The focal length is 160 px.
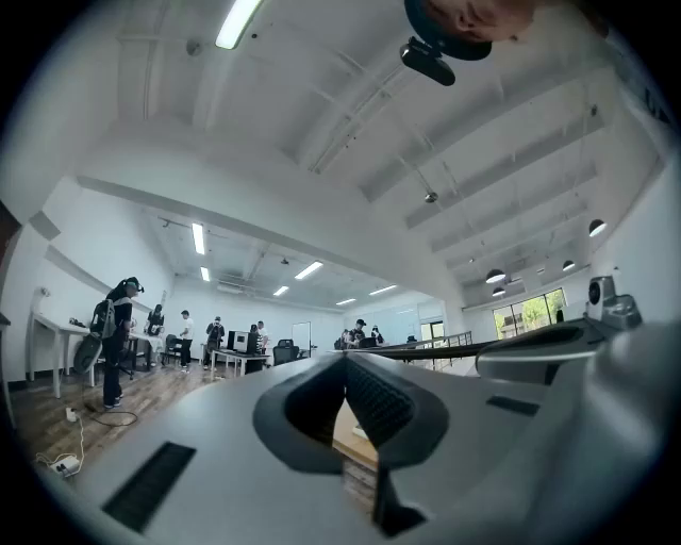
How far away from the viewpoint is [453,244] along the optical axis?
397.8 cm

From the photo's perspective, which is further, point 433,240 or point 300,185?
point 433,240

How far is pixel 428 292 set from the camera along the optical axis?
3756mm

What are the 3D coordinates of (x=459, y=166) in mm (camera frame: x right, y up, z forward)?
(2195, 1974, 2258)

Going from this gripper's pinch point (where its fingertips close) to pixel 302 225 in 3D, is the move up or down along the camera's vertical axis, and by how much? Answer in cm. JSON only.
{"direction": "up", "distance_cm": 61.3}

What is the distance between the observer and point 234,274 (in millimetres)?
5369

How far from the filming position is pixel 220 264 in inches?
185.40

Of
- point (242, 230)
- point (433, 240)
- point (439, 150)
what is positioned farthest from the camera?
point (433, 240)

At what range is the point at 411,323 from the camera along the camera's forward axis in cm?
507.6

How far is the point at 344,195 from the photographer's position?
8.251 ft

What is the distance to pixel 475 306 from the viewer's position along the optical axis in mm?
4942

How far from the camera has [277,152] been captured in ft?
6.10

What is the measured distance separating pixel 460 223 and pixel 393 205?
202.1 centimetres

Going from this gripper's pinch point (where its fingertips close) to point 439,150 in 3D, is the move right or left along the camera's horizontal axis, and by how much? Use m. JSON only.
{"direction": "right", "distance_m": 1.496}

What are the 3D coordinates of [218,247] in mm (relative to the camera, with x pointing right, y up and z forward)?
(-3448, 709, 3861)

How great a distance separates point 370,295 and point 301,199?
4678mm

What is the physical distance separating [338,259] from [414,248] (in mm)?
2457

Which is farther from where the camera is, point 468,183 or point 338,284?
point 338,284

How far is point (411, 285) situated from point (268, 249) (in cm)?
373.0

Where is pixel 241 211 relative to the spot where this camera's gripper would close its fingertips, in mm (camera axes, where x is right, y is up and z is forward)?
(-997, 661, 1273)

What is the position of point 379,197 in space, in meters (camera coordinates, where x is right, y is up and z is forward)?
(0.705, 1.385, 2.751)

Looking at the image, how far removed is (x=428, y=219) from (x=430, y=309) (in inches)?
124.58

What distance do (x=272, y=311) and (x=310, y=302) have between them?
146.5 centimetres

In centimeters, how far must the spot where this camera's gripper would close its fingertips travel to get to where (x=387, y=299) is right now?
606.4

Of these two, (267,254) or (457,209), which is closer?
(457,209)

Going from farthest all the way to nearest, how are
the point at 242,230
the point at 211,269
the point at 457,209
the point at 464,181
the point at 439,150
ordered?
the point at 211,269, the point at 457,209, the point at 464,181, the point at 439,150, the point at 242,230

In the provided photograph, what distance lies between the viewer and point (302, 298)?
6001 mm
